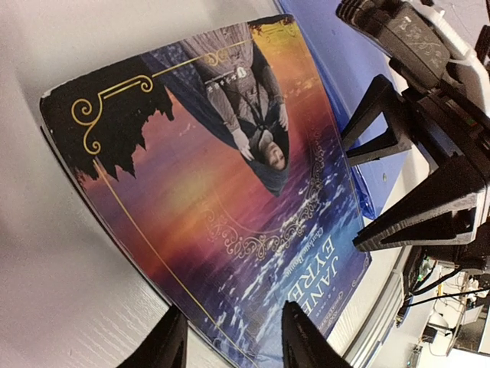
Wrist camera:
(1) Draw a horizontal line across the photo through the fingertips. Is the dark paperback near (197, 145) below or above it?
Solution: above
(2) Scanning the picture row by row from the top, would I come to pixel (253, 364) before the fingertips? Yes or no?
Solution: no
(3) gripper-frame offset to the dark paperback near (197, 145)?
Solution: left: 0.6 inches / up: 2.2 inches / forward: 1.3 inches
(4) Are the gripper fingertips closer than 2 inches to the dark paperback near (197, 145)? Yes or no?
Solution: no
